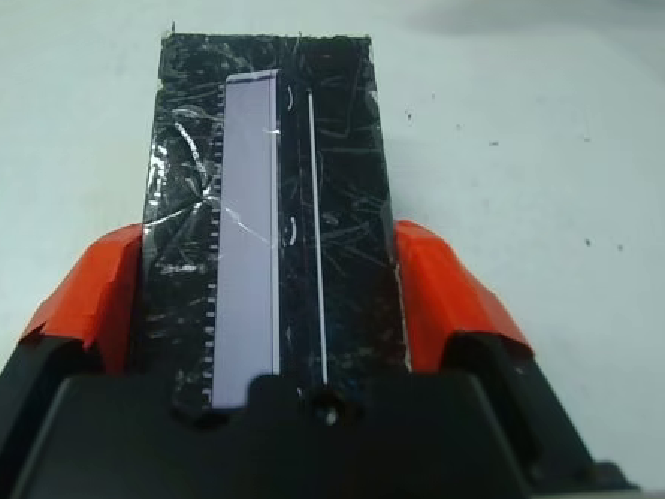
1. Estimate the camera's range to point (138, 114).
Point (138, 114) sits about 15.7 cm away.
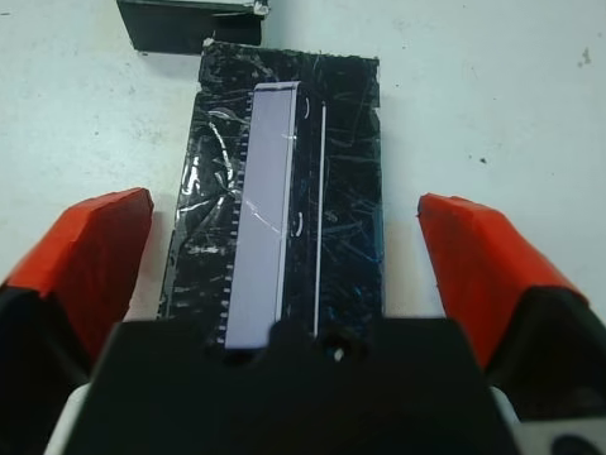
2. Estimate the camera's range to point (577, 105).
Point (577, 105) sits about 15.8 cm away.
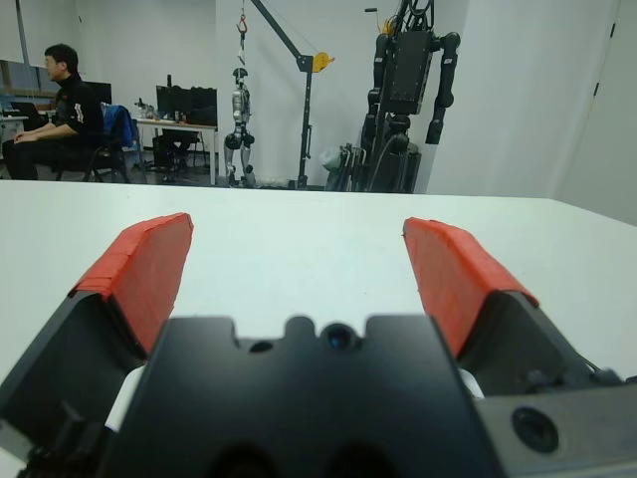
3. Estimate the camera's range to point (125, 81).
Point (125, 81) sits about 346.1 cm away.
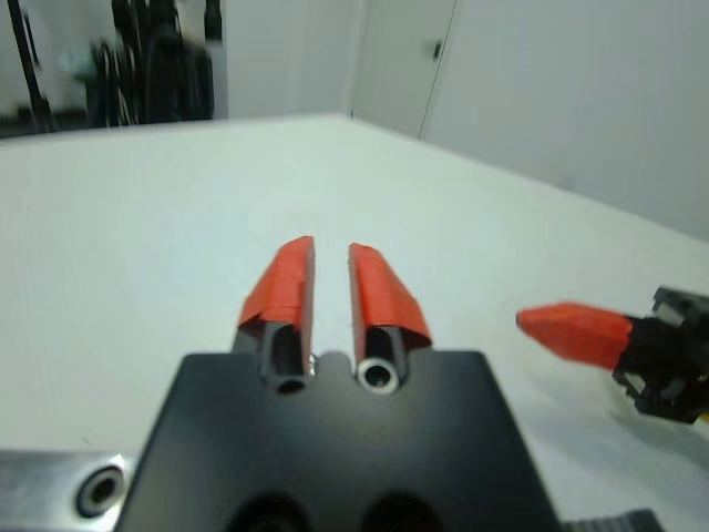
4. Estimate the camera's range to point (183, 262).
Point (183, 262) sits about 29.8 cm away.
